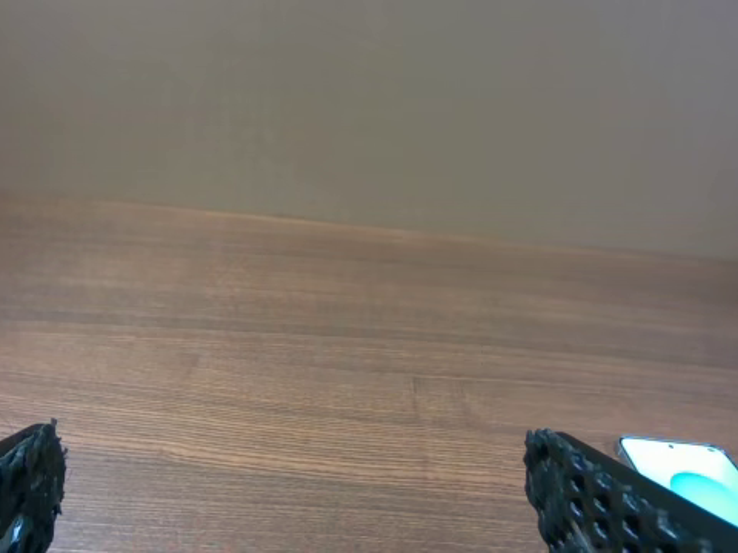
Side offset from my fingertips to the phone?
right: 24.9 cm

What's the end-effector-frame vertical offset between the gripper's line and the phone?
down: 17.7 cm

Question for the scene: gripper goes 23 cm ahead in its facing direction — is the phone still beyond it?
no

